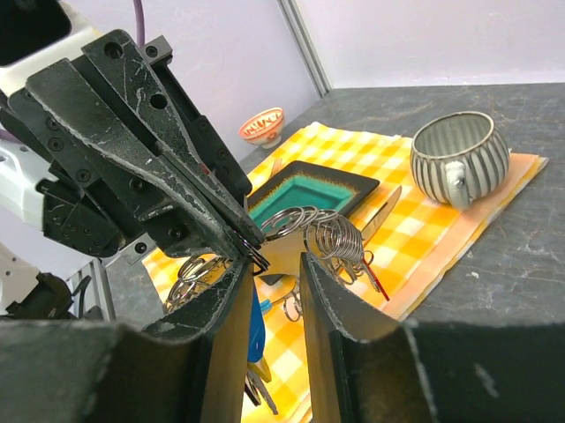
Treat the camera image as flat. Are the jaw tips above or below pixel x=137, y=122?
The jaw tips appear below pixel x=137, y=122 in the camera image.
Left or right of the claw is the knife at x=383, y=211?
That's right.
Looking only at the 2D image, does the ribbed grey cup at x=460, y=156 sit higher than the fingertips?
Yes.
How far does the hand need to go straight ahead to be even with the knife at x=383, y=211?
The knife at x=383, y=211 is 20.7 centimeters ahead.
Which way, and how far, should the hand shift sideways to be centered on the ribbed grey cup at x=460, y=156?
18.4 centimeters to the right, more or less.
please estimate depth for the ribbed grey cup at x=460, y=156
The ribbed grey cup at x=460, y=156 sits about 34.6 centimeters away.
